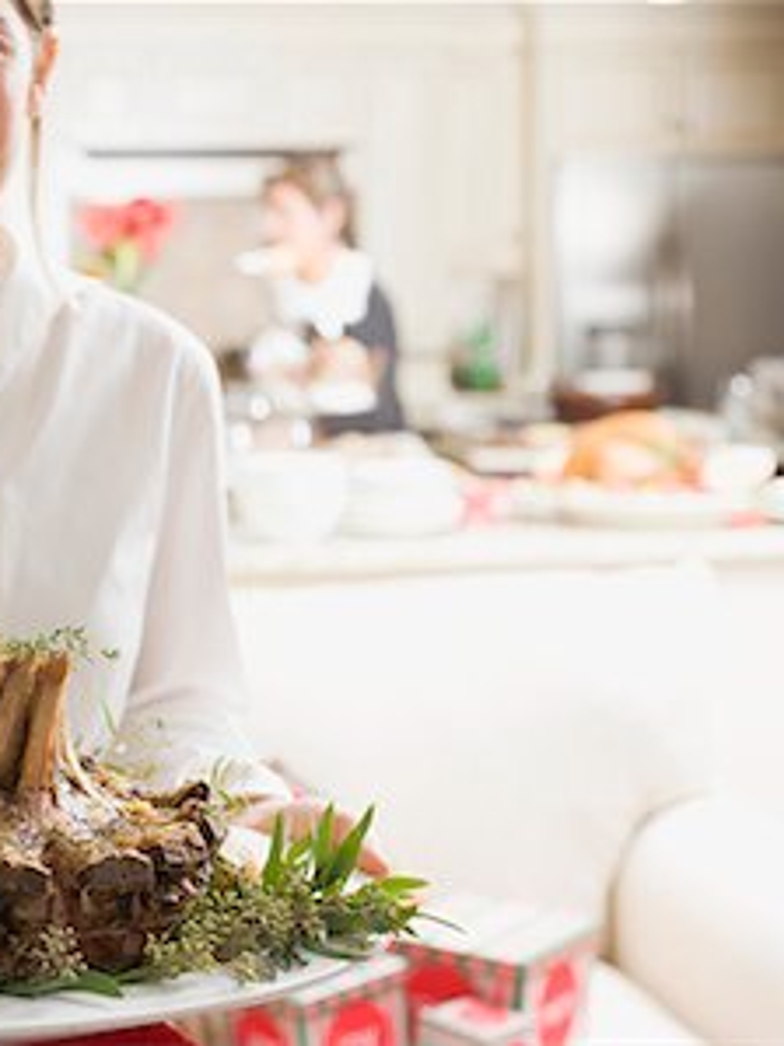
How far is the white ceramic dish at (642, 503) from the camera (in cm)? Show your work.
Endpoints: (561, 503), (747, 513)
Physical size ≈ 24.3 cm
Apparent size = √((747 - 561)² + (513 - 503)²) = 186 px
Focal length ≈ 2280 px
Distance from the camera = focal length × physical size / apparent size = 2280 × 24.3 / 186 = 297.9 cm
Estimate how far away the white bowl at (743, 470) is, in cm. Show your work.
Endpoints: (700, 468), (776, 468)
Physical size ≈ 10.4 cm
Apparent size = 776 - 700 = 76 px
Distance from the camera = focal length × physical size / apparent size = 2280 × 10.4 / 76 = 312.0 cm
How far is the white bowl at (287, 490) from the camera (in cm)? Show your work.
Endpoints: (229, 496), (347, 496)
Physical size ≈ 14.7 cm
Apparent size = 347 - 229 = 118 px
Distance from the camera = focal length × physical size / apparent size = 2280 × 14.7 / 118 = 284.0 cm
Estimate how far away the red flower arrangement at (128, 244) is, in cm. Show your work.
Endpoints: (78, 218), (176, 218)
Physical size ≈ 14.8 cm
Apparent size = 176 - 78 = 98 px
Distance from the camera = focal length × physical size / apparent size = 2280 × 14.8 / 98 = 344.3 cm
